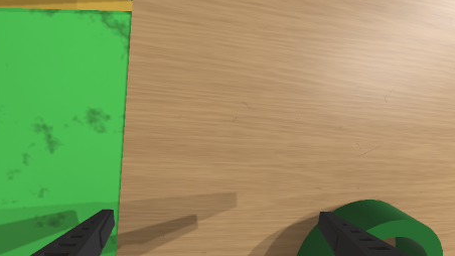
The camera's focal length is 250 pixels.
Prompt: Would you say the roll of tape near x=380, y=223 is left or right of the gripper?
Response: right

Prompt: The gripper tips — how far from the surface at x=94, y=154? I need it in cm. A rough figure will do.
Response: approximately 7 cm

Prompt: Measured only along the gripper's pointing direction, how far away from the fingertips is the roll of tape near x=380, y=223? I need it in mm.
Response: approximately 18 mm

